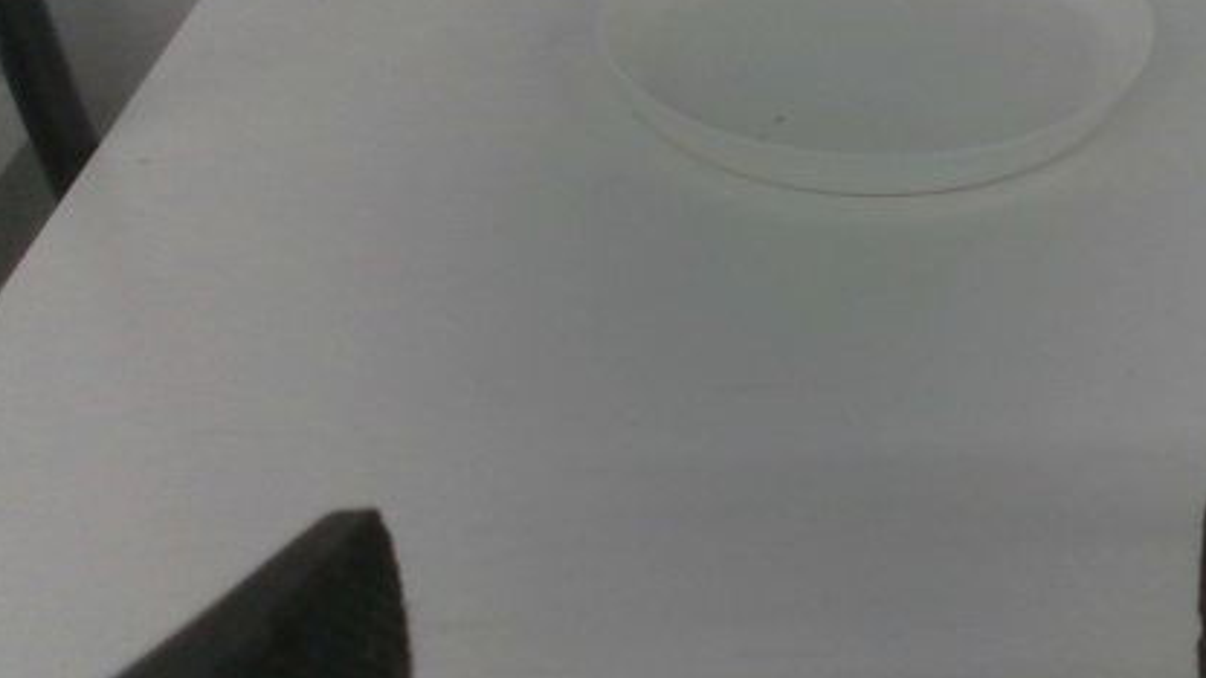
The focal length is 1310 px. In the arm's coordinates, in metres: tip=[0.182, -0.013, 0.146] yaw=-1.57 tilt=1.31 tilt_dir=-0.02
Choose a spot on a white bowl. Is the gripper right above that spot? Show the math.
White bowl: at (871, 47)
Spot straight below the gripper: below the picture
Offset right in the picture ≈ 0.038 m
Offset up in the picture ≈ 0.337 m
Picture right, in the arm's axes = (cos(yaw), sin(yaw)) = (cos(-1.57), sin(-1.57)) = (0.001, -1.000)
Picture up, in the arm's axes = (-sin(yaw), cos(yaw)) = (1.000, 0.001)
Move = offset right × picture right + offset up × picture up = 0.038 × (0.001, -1.000) + 0.337 × (1.000, 0.001) = (0.337, -0.038) m
New position = tip + move = (0.182, -0.013) + (0.337, -0.038) = (0.519, -0.051) m
Distance to move = √(0.337² + (-0.038)²) = 0.339 m
Lined up (within 0.02 m)? 0.339 ≥ 0.02, so no
